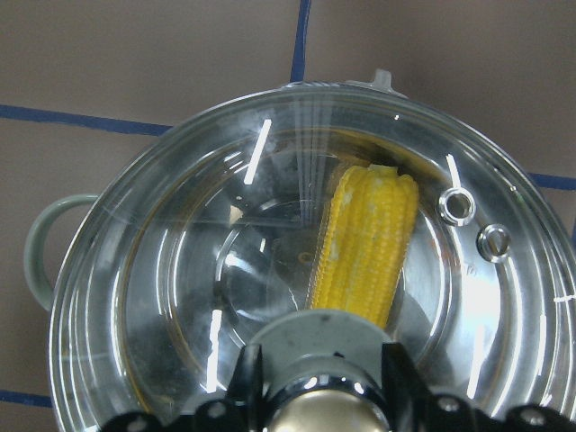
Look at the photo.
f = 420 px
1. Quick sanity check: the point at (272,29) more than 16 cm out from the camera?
yes
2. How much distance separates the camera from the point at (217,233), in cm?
about 27.9 cm
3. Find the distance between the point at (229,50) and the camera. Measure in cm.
about 31.7 cm
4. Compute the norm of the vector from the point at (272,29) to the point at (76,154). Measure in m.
about 0.180 m
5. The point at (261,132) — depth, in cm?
about 21.3 cm
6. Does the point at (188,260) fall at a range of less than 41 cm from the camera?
yes
